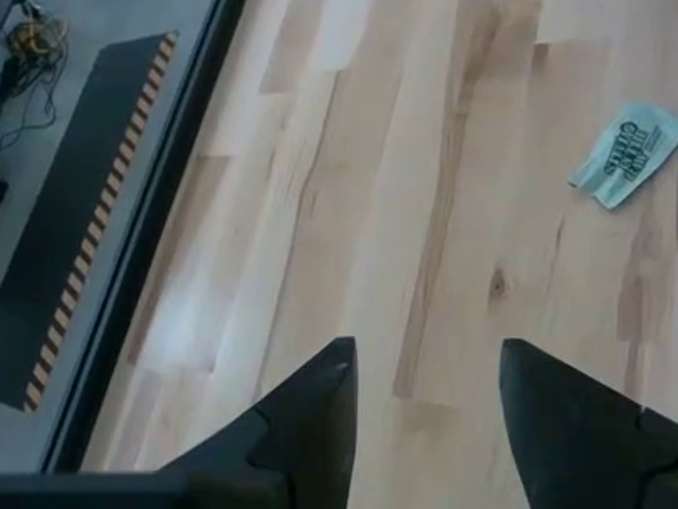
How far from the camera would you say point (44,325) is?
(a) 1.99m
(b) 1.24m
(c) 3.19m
(a)
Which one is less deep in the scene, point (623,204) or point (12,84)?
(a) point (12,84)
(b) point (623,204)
(b)
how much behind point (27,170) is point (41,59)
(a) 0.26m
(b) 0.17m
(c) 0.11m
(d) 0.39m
(d)
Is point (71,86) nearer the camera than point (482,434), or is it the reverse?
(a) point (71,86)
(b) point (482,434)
(b)
